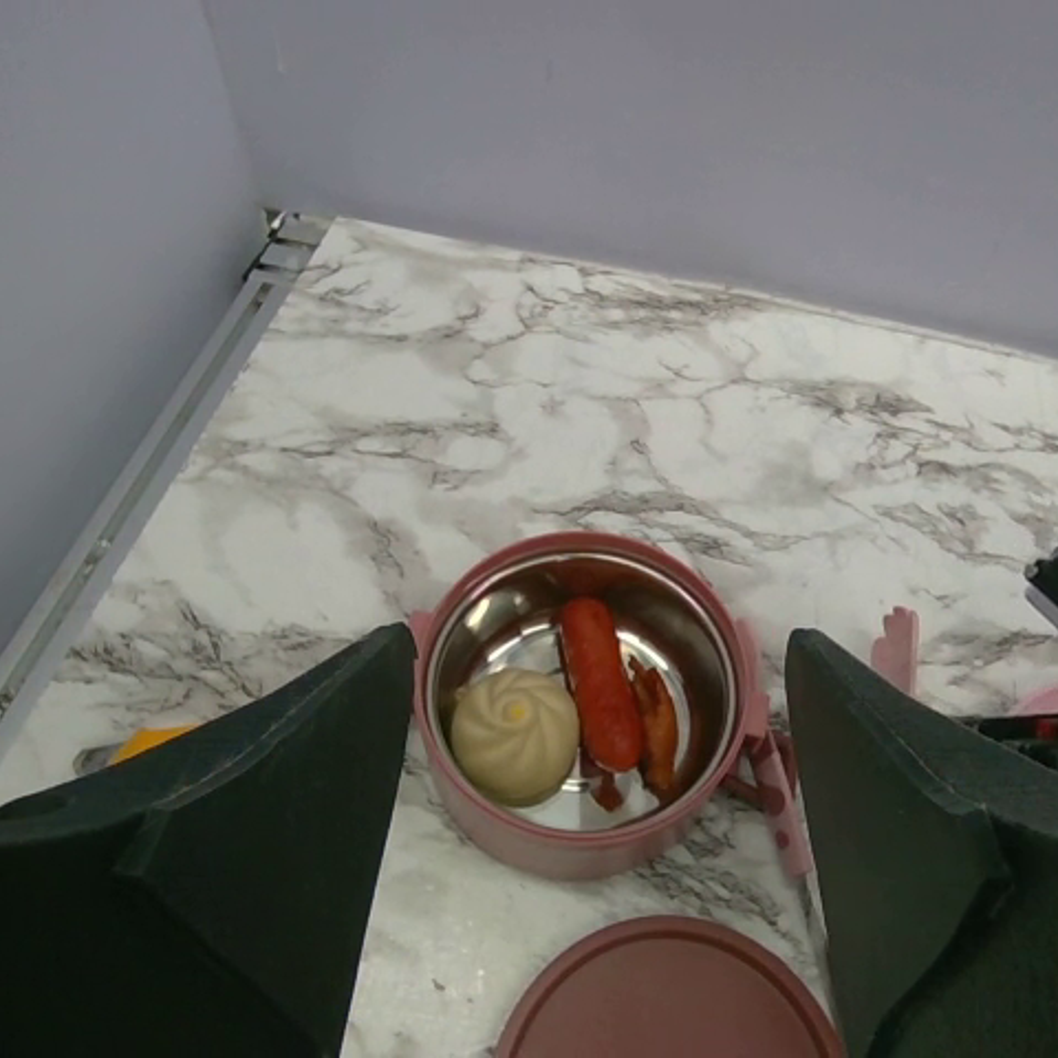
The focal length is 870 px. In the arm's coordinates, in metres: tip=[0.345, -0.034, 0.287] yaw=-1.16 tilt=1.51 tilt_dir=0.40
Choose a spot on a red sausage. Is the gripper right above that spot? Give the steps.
Red sausage: at (613, 737)
Going straight down, the gripper lands at: (541, 957)
Offset right in the image ~ 0.025 m
Offset up in the image ~ 0.083 m
Image right, in the arm's axes = (cos(yaw), sin(yaw)) = (cos(-1.16), sin(-1.16)) = (0.399, -0.917)
Image up, in the arm's axes = (-sin(yaw), cos(yaw)) = (0.917, 0.399)
Move = offset right * image right + offset up * image up = 0.025 * (0.399, -0.917) + 0.083 * (0.917, 0.399) = (0.086, 0.010) m
New position = tip + move = (0.345, -0.034) + (0.086, 0.010) = (0.431, -0.024) m
Length of the move = sqrt(0.086**2 + 0.010**2) = 0.087 m
Lined up (within 0.02 m)? 0.087 >= 0.02, so no
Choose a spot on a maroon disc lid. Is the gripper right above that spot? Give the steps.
Maroon disc lid: at (666, 986)
Going straight down, the gripper lands at: (541, 957)
Offset right in the image ~ 0.053 m
Offset up in the image ~ -0.011 m
Image right, in the arm's axes = (cos(yaw), sin(yaw)) = (cos(-1.16), sin(-1.16)) = (0.399, -0.917)
Image up, in the arm's axes = (-sin(yaw), cos(yaw)) = (0.917, 0.399)
Move = offset right * image right + offset up * image up = 0.053 * (0.399, -0.917) + (-0.011) * (0.917, 0.399) = (0.011, -0.053) m
New position = tip + move = (0.345, -0.034) + (0.011, -0.053) = (0.356, -0.087) m
Length of the move = sqrt(0.011**2 + (-0.053)**2) = 0.054 m
Lined up (within 0.02 m)? 0.054 >= 0.02, so no
